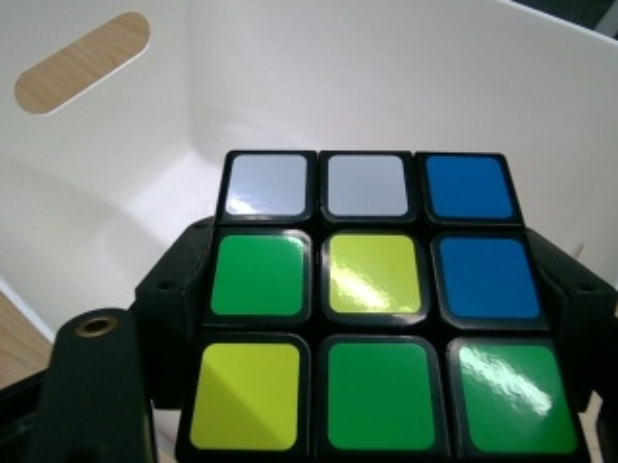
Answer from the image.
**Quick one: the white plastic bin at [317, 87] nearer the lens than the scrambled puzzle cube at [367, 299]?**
No

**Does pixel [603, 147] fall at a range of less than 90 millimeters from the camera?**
No

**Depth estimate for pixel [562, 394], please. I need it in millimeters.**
Looks like 60 millimeters.

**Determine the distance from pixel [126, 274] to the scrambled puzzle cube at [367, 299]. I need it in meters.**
About 0.235 meters, straight-line.

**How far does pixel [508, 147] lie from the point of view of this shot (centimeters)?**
Approximately 19.8 centimeters.

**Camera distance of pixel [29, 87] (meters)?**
Roughly 0.380 meters from the viewpoint.

